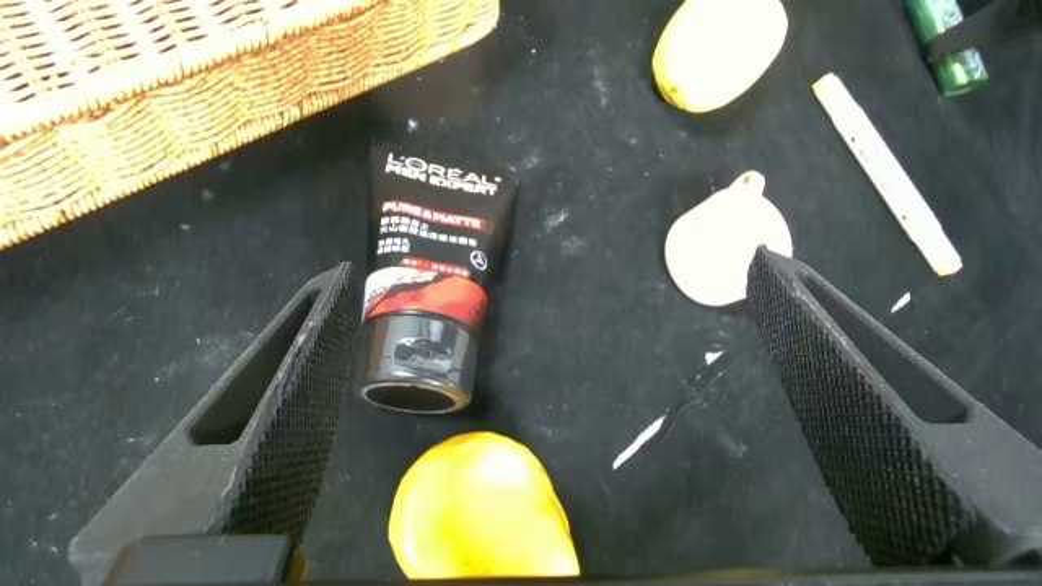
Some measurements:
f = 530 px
The real width of the tube is roughly 50 mm.
The camera is separated from the bumpy yellow fruit located at (479, 521) by 177 mm.
